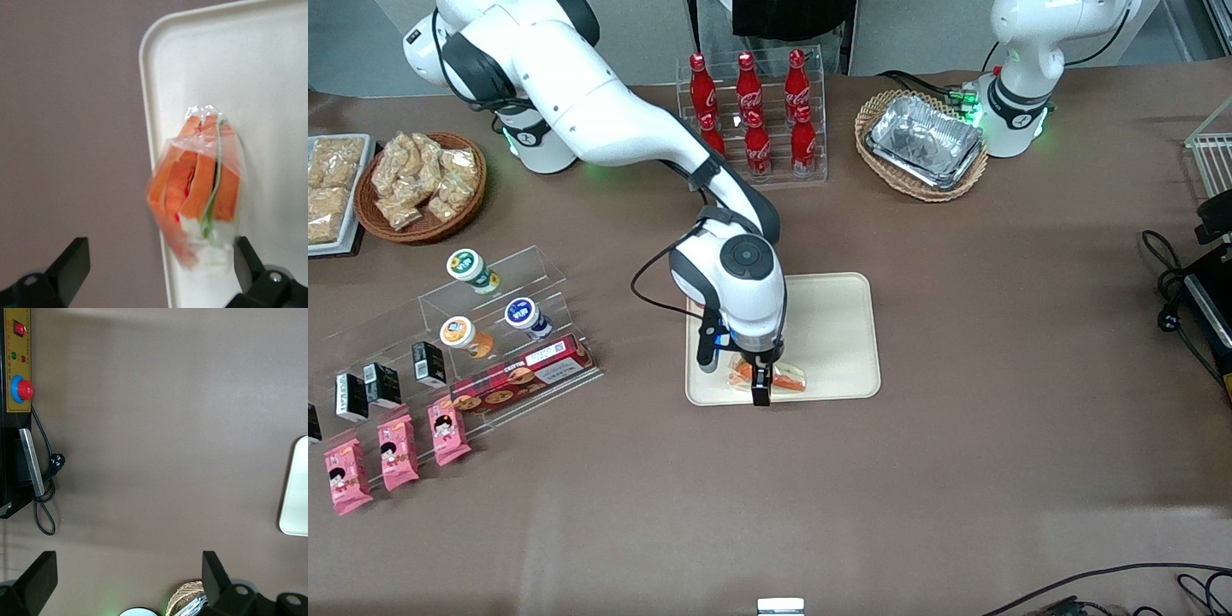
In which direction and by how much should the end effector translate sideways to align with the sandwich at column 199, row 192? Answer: 0.021 m right
